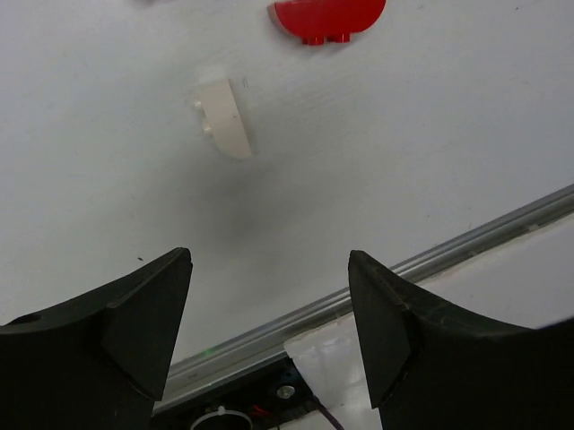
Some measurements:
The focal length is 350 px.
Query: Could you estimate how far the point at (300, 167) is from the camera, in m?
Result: 0.267
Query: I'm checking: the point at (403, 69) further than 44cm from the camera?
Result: no
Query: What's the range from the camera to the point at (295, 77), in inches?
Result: 9.3
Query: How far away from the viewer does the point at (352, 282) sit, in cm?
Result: 14.3
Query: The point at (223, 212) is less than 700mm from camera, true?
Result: yes
